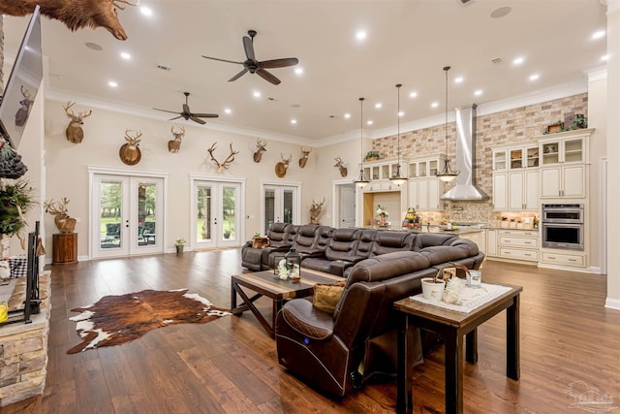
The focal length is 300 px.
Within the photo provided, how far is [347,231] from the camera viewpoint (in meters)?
5.45

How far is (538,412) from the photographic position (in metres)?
1.97

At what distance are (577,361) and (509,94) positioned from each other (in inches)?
255

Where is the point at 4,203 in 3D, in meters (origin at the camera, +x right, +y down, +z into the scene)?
(-2.71, -0.03, 2.69)

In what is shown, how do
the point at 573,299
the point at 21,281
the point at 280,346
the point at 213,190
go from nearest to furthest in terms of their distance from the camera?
1. the point at 280,346
2. the point at 21,281
3. the point at 573,299
4. the point at 213,190

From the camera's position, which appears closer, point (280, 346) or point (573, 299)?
point (280, 346)

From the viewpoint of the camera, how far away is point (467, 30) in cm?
450

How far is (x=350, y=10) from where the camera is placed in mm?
4043

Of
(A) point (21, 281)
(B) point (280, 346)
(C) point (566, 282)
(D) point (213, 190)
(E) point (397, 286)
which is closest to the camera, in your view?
(E) point (397, 286)

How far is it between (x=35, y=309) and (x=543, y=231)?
8.27 m

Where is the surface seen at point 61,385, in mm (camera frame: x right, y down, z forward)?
(-1859, 1334, 2275)

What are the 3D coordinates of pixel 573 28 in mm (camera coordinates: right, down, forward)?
(3913, -2642, 4508)

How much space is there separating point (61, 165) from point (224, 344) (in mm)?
6779

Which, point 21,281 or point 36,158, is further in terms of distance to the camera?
point 36,158

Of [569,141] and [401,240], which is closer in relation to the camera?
[401,240]

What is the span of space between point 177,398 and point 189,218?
7369 millimetres

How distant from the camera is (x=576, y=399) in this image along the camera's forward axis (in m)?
2.10

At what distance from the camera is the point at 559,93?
677 cm

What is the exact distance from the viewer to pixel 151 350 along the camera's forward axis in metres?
2.83

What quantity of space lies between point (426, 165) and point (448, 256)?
652 cm

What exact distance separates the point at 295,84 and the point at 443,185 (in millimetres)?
4945

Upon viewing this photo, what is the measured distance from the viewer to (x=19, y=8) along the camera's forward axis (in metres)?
2.42

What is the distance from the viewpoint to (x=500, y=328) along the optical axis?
11.0 feet
